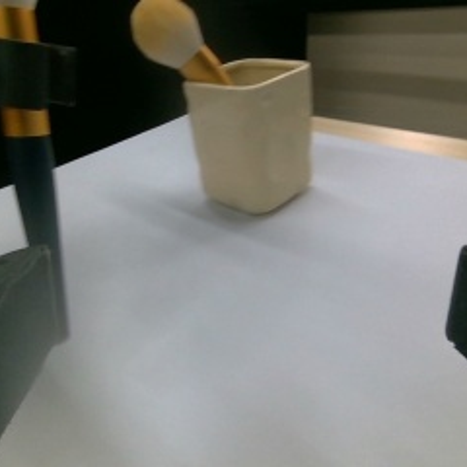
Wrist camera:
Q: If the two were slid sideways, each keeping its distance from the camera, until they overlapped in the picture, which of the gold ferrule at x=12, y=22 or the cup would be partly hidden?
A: The cup
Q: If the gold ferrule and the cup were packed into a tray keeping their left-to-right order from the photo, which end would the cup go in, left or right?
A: Right
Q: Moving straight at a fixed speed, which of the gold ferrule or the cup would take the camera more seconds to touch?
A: The cup
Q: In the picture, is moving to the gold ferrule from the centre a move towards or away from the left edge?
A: Towards
